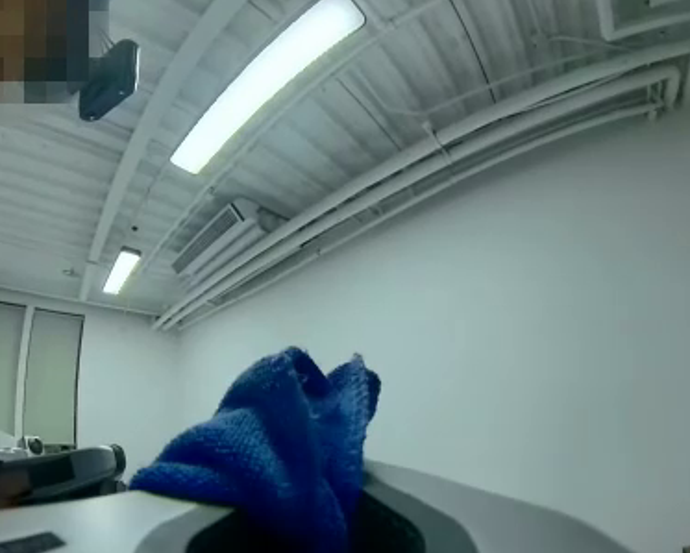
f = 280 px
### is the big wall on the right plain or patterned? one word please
plain

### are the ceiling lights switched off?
no, the ceiling lights are on.

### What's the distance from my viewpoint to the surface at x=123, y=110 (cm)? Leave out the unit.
133

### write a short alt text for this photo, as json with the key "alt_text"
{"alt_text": "a crumpled blue cloth in front of a plain white wall, under a ceiling with exposed pipes and bright lights"}

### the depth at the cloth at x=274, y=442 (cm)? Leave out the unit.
7

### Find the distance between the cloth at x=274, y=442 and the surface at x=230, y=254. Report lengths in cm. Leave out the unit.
264

